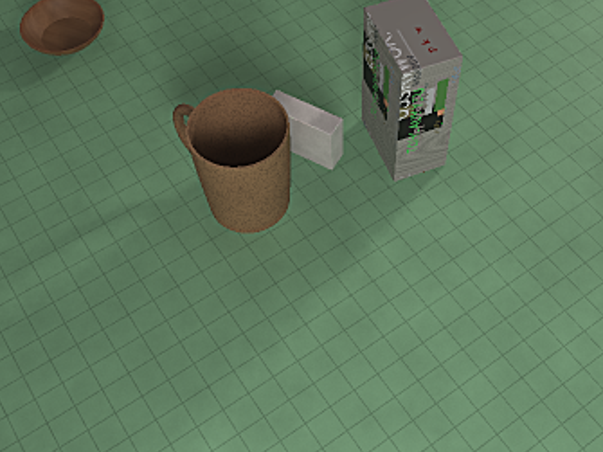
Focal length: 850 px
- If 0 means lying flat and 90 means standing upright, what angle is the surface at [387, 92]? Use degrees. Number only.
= 90
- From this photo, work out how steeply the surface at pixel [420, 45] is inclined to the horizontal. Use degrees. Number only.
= 0
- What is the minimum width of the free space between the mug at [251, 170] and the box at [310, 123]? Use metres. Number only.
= 0.025
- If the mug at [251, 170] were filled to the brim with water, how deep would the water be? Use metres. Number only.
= 0.107
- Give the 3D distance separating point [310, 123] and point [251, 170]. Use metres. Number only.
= 0.111
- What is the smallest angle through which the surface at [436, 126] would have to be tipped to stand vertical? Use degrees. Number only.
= 0
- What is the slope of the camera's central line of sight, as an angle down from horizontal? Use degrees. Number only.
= 59
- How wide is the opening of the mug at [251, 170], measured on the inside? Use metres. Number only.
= 0.083
